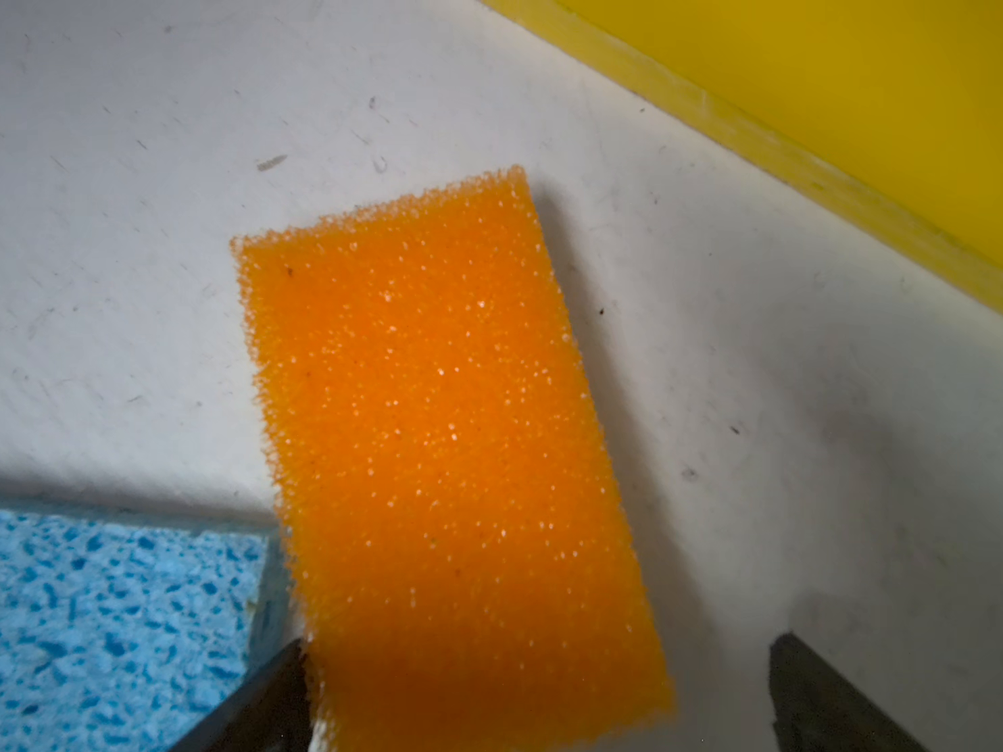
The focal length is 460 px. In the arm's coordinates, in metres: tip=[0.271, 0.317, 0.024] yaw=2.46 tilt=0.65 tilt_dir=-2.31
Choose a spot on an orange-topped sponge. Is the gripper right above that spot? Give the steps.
Orange-topped sponge: at (485, 651)
Going straight down, the gripper lands at: (539, 659)
Error right in the picture ≈ -0.010 m
Error up in the picture ≈ 0.002 m
Picture right, in the arm's axes = (cos(yaw), sin(yaw)) = (cos(2.46), sin(2.46)) = (-0.777, 0.630)
Picture up, in the arm's axes = (-sin(yaw), cos(yaw)) = (-0.630, -0.777)
Move = error right * picture right + error up * picture up = -0.010 * (-0.777, 0.630) + 0.002 * (-0.630, -0.777) = (0.007, -0.008) m
Target = tip + move = (0.271, 0.317) + (0.007, -0.008) = (0.278, 0.309) m
Length of the move = sqrt(0.007^2 + (-0.008)^2) = 0.011 m
Lined up (within 0.02 m)? 0.011 < 0.02, so yes
